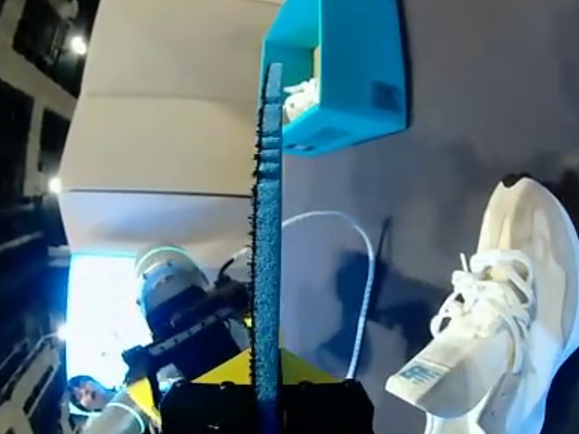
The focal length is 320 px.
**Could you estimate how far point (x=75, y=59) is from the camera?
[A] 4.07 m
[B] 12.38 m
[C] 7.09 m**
A

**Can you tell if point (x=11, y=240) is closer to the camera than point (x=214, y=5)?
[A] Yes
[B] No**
B

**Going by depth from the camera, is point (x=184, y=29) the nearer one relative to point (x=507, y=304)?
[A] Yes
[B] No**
B

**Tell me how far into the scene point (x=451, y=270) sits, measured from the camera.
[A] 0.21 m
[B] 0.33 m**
B

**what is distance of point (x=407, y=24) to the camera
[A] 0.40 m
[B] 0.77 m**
A

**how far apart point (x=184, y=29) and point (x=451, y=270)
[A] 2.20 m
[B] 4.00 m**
A

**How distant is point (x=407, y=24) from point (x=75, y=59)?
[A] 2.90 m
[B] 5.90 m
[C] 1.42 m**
B

